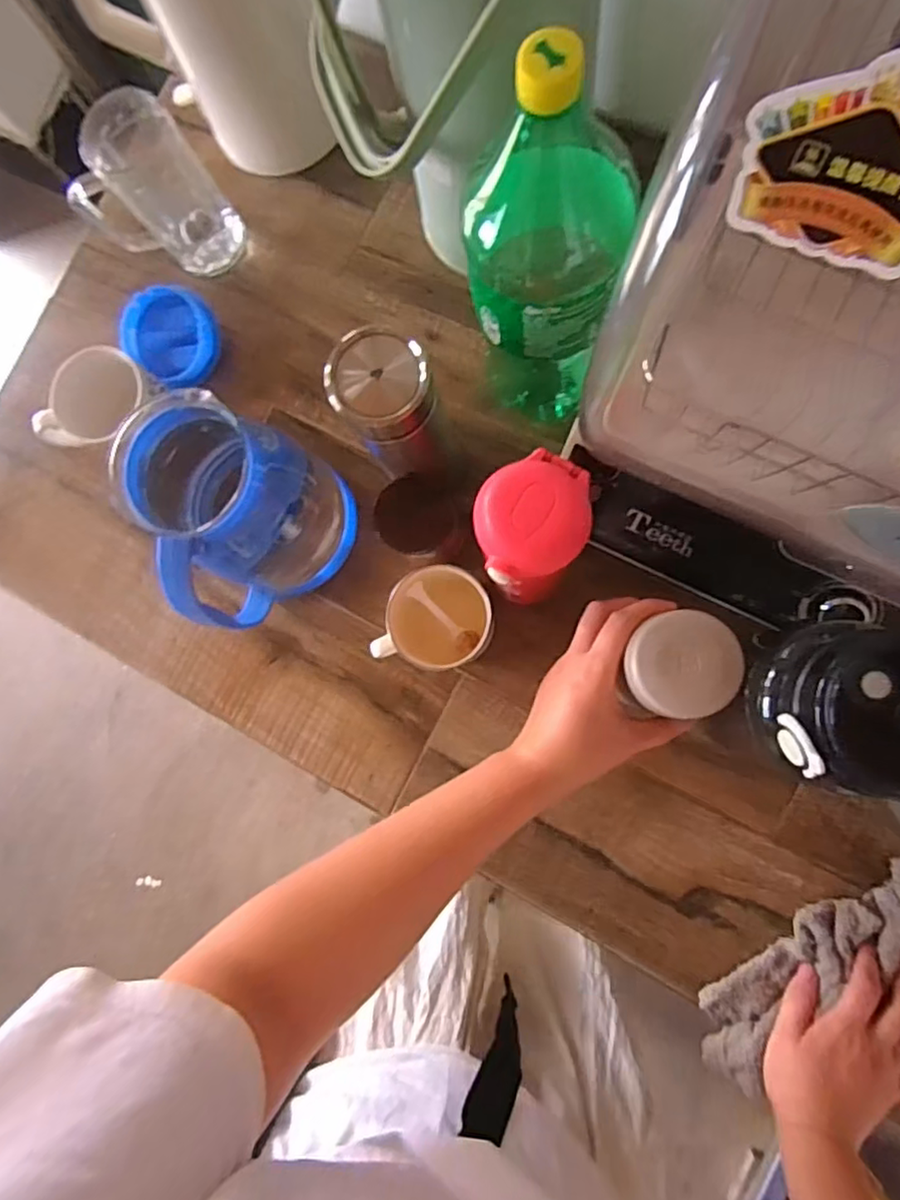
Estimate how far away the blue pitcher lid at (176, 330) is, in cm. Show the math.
Edge pixels: (118, 336), (222, 337)
Real span ≈ 10.6 cm
Span in the image = √((222 − 118)² + (337 − 336)²) = 104 px
Focal length ≈ 620 px
Depth = focal length × real span ÷ span in the image = 620 × 10.6 ÷ 104 = 63.2 cm
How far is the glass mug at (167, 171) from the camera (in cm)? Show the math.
Edge pixels: (94, 102), (214, 277)
Real span ≈ 20.5 cm
Span in the image = √((214 − 94)² + (277 − 102)²) = 212 px
Depth = focal length × real span ÷ span in the image = 620 × 20.5 ÷ 212 = 60.0 cm
